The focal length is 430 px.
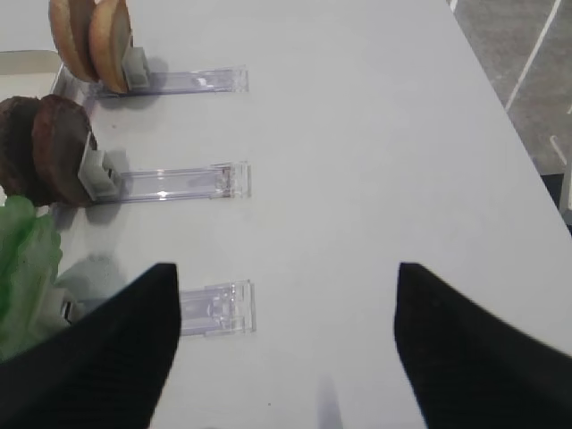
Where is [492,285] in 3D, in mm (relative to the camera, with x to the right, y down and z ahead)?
(153, 63, 330)

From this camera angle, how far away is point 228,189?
37.6cm

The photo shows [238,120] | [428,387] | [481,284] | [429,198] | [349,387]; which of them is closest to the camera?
[428,387]

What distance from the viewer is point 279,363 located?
0.286 meters

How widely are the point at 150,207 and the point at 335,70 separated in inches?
10.30

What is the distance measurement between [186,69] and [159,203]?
18.9 centimetres

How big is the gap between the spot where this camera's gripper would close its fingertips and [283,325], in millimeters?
187

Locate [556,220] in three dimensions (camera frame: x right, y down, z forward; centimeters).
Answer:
(22.7, 1.6, 37.4)

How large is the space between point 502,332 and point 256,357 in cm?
22.8

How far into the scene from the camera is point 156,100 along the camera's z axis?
447 mm

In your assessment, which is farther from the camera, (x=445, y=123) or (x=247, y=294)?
(x=445, y=123)

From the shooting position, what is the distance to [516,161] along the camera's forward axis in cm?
41.3

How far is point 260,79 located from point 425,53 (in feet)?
0.654

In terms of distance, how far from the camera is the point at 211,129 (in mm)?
426

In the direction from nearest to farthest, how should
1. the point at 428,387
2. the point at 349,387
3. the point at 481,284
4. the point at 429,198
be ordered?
the point at 428,387 < the point at 349,387 < the point at 481,284 < the point at 429,198

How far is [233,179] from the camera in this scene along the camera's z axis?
1.261 feet

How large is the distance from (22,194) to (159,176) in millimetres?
114

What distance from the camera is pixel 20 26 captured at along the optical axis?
520mm

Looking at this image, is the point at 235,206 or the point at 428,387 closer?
the point at 428,387

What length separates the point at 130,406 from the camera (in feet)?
0.285

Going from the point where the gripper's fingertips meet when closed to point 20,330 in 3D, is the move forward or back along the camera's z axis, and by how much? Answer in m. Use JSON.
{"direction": "forward", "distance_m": 0.091}

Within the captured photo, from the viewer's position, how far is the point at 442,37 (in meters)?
0.532

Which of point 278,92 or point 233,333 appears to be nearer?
point 233,333

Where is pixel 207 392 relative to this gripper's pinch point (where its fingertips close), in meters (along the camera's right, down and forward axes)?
(-0.050, 0.095, 0.152)

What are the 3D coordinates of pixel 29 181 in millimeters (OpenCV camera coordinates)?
(-173, -13, 293)

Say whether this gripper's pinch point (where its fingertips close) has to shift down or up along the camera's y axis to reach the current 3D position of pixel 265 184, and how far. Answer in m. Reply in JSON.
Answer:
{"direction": "up", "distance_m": 0.040}

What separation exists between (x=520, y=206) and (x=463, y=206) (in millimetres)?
51
